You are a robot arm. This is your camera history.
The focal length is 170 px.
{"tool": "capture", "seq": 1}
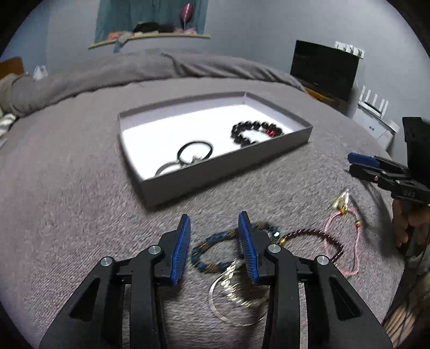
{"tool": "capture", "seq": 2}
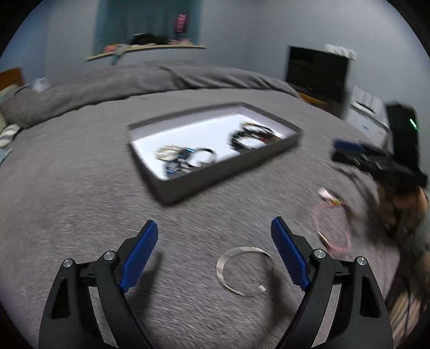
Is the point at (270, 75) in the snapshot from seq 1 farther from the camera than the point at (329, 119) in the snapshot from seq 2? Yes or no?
yes
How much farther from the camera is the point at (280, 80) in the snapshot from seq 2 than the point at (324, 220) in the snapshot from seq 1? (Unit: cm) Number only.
70.6
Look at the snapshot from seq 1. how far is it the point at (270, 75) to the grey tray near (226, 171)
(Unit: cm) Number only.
81.4
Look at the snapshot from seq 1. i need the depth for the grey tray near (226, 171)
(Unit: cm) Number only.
17.4
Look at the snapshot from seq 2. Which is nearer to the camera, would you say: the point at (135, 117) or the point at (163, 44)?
point at (135, 117)
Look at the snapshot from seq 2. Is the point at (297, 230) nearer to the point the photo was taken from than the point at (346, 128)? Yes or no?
yes
